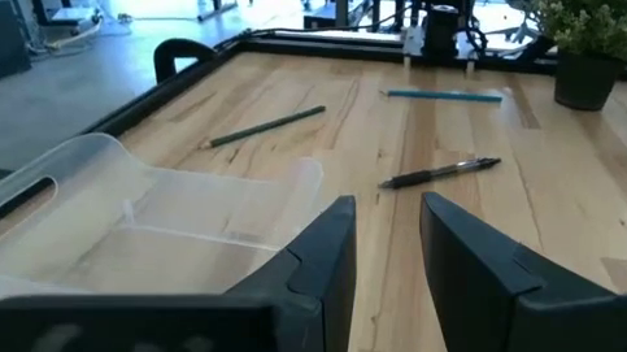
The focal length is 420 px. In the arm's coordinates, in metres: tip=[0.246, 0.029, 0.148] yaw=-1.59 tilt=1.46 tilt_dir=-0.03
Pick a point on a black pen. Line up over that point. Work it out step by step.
Black pen: pixel (482, 163)
Where the gripper would land: below the picture
Offset right in the picture: about 0.138 m
Offset up in the picture: about 0.295 m
Picture right, in the arm's axes = (cos(yaw), sin(yaw)) = (cos(-1.59), sin(-1.59)) = (-0.019, -1.000)
Picture up, in the arm's axes = (-sin(yaw), cos(yaw)) = (1.000, -0.019)
Move = offset right * picture right + offset up * picture up = 0.138 * (-0.019, -1.000) + 0.295 * (1.000, -0.019) = (0.292, -0.144) m
New position = tip + move = (0.246, 0.029) + (0.292, -0.144) = (0.538, -0.115) m
Distance to move = sqrt(0.292^2 + (-0.144)^2) = 0.326 m
Already lined up (within 0.02 m)? 0.326 >= 0.02, so no
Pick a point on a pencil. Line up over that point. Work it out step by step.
Pencil: pixel (257, 129)
Where the gripper would land: below the picture
Offset right in the picture: about -0.110 m
Offset up in the picture: about 0.367 m
Picture right, in the arm's axes = (cos(yaw), sin(yaw)) = (cos(-1.59), sin(-1.59)) = (-0.019, -1.000)
Picture up, in the arm's axes = (-sin(yaw), cos(yaw)) = (1.000, -0.019)
Move = offset right * picture right + offset up * picture up = -0.110 * (-0.019, -1.000) + 0.367 * (1.000, -0.019) = (0.369, 0.103) m
New position = tip + move = (0.246, 0.029) + (0.369, 0.103) = (0.615, 0.132) m
Distance to move = sqrt(0.369^2 + 0.103^2) = 0.383 m
Already lined up (within 0.02 m)? 0.383 >= 0.02, so no
